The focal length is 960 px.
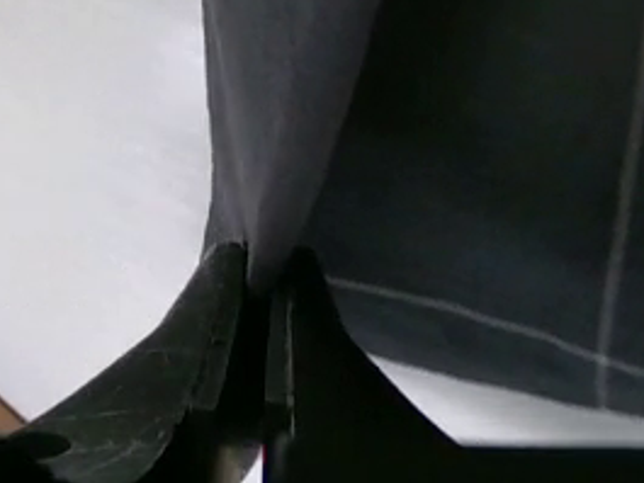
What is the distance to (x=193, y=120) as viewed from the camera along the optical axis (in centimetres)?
17.4

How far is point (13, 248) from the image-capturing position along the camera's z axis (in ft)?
0.688

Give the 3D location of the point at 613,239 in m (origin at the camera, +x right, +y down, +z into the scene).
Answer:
(0.046, -0.001, 0.151)

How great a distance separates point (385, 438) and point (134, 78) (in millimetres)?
111

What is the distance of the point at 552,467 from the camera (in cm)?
3.4

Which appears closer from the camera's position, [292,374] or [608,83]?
[292,374]

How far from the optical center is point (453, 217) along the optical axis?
159 mm

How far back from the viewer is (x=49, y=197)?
0.197 metres

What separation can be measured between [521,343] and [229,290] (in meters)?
0.064

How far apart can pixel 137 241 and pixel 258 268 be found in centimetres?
6.9

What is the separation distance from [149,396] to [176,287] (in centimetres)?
11.2

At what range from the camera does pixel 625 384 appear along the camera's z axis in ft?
0.535

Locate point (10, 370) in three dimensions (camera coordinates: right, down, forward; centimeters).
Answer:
(-7.6, 3.1, 23.4)

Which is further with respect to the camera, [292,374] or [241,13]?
[241,13]

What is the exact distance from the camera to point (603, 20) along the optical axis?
13.6 centimetres

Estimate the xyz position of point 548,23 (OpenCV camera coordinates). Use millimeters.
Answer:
(33, -32, 139)

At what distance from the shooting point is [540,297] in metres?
0.160

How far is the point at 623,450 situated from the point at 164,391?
6.1 centimetres

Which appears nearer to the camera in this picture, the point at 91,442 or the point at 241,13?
the point at 91,442

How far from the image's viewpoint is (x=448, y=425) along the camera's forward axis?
19.3cm

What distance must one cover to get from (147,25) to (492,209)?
6.8 cm
